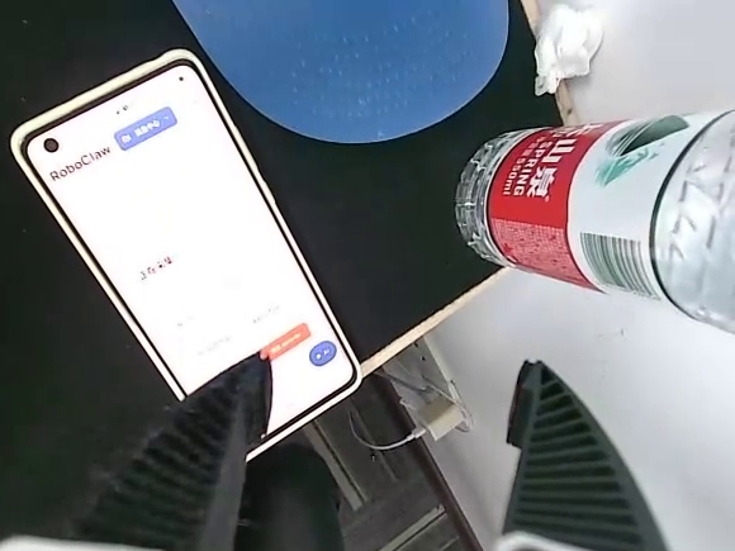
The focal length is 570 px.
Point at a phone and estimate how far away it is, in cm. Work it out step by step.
Pixel: (184, 241)
Opposite edges: (112, 303), (279, 211)
Span in pixels = √((279 - 112)² + (303 - 211)²) = 191 px
True span ≈ 7.8 cm
Depth = focal length × true span / span in pixels = 570 × 7.8 / 191 = 23.3 cm
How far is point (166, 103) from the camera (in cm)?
22.3
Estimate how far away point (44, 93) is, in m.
0.211
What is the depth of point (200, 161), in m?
0.231
